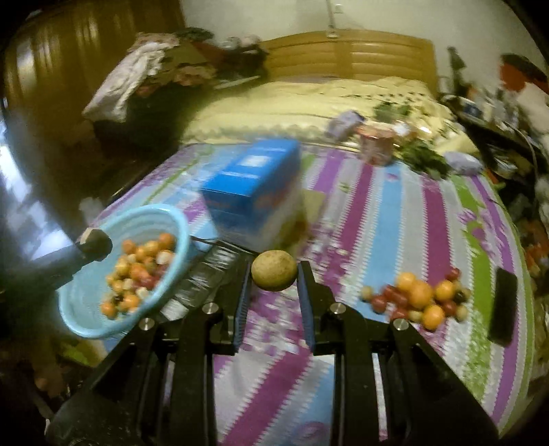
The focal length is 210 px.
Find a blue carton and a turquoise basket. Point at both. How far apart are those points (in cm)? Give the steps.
Blue carton: at (252, 199), depth ≈ 25.0 cm
Turquoise basket: at (141, 225), depth ≈ 45.6 cm
Difference across the image ≈ 30.2 cm
Depth difference = 45.6 - 25.0 = 20.6 cm
Total distance = √(difference across the image² + depth difference²) = √(30.2² + 20.6²) = 36.6 cm
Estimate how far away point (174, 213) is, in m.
0.404
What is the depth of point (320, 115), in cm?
82.3
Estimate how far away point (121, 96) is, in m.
0.880
